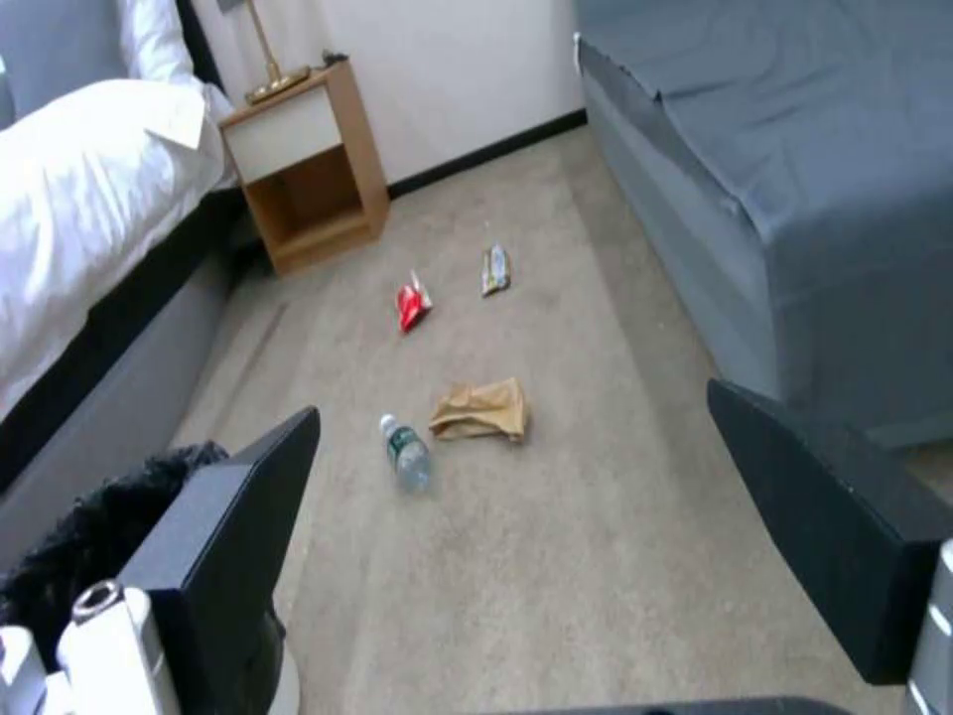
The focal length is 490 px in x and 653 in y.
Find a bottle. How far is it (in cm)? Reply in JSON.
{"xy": [405, 455], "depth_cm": 80.5}
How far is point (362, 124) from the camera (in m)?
1.835
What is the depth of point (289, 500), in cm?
10.4
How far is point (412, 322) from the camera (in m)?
1.246
